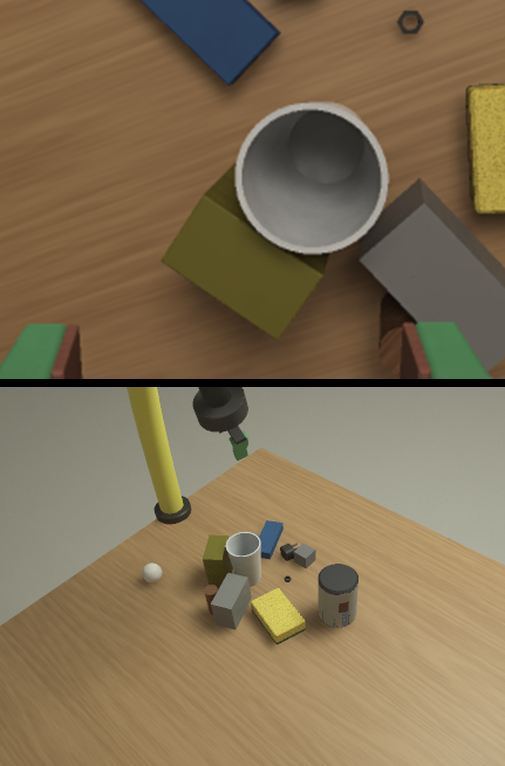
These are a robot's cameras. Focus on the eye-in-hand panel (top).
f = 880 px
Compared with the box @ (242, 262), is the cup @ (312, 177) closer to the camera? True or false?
false
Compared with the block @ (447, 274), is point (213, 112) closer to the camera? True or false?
false
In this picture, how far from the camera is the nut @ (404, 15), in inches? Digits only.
19.0
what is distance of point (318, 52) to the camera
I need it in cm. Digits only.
49.9
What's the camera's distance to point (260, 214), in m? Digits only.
0.424
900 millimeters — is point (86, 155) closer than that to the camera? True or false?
true
